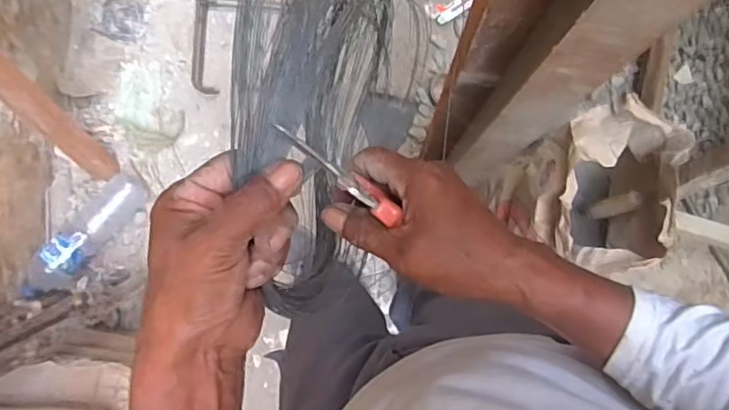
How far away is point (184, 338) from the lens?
0.33 meters

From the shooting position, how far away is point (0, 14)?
3.734 feet

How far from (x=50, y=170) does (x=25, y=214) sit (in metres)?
0.11

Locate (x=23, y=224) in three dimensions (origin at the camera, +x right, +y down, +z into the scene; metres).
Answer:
(-0.706, 0.033, 1.325)

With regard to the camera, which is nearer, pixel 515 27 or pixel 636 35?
pixel 636 35

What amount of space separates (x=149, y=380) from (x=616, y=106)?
850 mm

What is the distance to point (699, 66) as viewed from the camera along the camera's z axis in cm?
129.8

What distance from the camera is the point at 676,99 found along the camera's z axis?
132.2cm

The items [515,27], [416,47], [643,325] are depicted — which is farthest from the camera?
[416,47]

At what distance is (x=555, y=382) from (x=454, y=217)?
14.0cm

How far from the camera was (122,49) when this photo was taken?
54.82 inches

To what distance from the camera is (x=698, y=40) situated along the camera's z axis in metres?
1.29

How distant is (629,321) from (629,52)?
19.2cm

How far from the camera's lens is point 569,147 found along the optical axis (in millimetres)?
938

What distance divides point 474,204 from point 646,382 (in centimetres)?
16.4

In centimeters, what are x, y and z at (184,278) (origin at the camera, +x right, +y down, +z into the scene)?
(-9.3, 3.8, 32.7)

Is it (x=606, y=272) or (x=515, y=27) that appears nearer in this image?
(x=515, y=27)

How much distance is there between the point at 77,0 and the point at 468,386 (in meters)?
1.33

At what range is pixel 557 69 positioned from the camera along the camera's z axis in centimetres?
44.5

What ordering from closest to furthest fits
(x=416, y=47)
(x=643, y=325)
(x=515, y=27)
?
(x=643, y=325), (x=515, y=27), (x=416, y=47)

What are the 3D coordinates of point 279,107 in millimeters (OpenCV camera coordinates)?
(-48, -59, 346)

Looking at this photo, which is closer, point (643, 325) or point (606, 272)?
point (643, 325)

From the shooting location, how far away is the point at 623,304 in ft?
1.19
